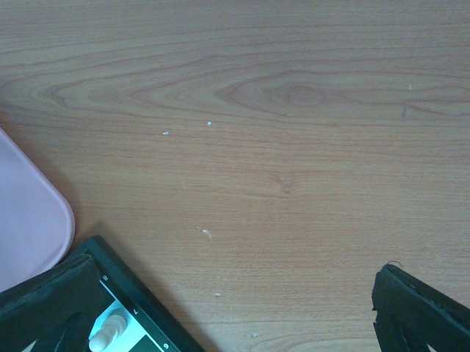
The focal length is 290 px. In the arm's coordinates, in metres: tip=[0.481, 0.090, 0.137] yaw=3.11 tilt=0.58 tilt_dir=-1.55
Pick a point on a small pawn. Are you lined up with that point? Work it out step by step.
Small pawn: at (113, 326)
Where the gripper would land: (245, 242)
Offset right in the picture ≈ -0.086 m
Offset up in the picture ≈ -0.053 m
Picture right, in the arm's axes = (cos(yaw), sin(yaw)) = (cos(3.11), sin(3.11)) = (-1.000, 0.032)
Picture up, in the arm's axes = (-sin(yaw), cos(yaw)) = (-0.032, -1.000)
Move = offset right × picture right + offset up × picture up = -0.086 × (-1.000, 0.032) + (-0.053) × (-0.032, -1.000) = (0.088, 0.050) m
Goal = tip + move = (0.481, 0.090) + (0.088, 0.050) = (0.569, 0.140) m
Length of the move = √(0.088² + 0.050²) = 0.101 m
Lined up (within 0.02 m)? 0.101 ≥ 0.02, so no
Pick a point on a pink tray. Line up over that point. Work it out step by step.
Pink tray: at (37, 216)
Where the gripper would land: (245, 242)
Offset right in the picture ≈ -0.164 m
Offset up in the picture ≈ 0.018 m
Picture right, in the arm's axes = (cos(yaw), sin(yaw)) = (cos(3.11), sin(3.11)) = (-1.000, 0.032)
Picture up, in the arm's axes = (-sin(yaw), cos(yaw)) = (-0.032, -1.000)
Move = offset right × picture right + offset up × picture up = -0.164 × (-1.000, 0.032) + 0.018 × (-0.032, -1.000) = (0.163, -0.023) m
Goal = tip + move = (0.481, 0.090) + (0.163, -0.023) = (0.644, 0.067) m
Length of the move = √(0.163² + (-0.023)²) = 0.165 m
Lined up to begin with (within 0.02 m)? 0.165 ≥ 0.02, so no
